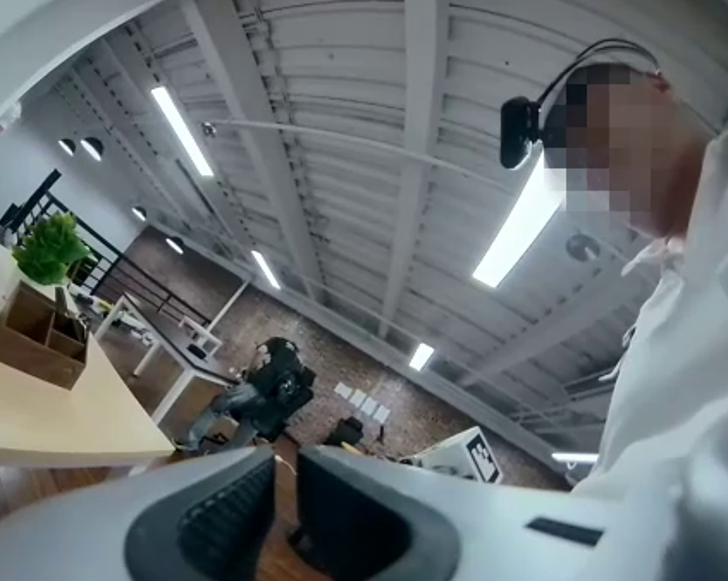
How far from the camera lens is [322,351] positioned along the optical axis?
470.2 cm

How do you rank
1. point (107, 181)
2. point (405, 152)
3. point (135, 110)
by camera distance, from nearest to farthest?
1. point (405, 152)
2. point (135, 110)
3. point (107, 181)

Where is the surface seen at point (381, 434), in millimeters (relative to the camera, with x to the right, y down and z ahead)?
(338, 2125, 3611)

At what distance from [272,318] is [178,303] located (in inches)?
82.65

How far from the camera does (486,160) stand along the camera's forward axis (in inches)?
70.21

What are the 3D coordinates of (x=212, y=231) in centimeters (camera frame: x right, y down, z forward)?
(-306.7, -132.0, 474.4)

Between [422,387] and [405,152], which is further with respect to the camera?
[422,387]

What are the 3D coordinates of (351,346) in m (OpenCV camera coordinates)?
(-0.203, 1.035, 4.782)

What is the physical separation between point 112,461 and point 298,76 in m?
2.597

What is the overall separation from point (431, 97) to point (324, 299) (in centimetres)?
407.8

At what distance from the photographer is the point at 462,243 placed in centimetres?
255.1

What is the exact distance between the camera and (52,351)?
9.88 inches

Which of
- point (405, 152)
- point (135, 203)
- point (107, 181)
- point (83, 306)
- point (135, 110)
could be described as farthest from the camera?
point (135, 203)

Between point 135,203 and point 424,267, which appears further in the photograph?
point 135,203

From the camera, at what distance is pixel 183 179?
11.813 ft

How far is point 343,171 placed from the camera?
2.534 meters

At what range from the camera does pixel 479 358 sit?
403.5cm

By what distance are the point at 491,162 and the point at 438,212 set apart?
704 mm

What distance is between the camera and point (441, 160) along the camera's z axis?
5.119 feet

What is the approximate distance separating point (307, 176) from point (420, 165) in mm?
1546

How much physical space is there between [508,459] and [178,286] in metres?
7.363

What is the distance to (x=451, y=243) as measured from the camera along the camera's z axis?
2618 mm

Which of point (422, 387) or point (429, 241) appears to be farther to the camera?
point (422, 387)
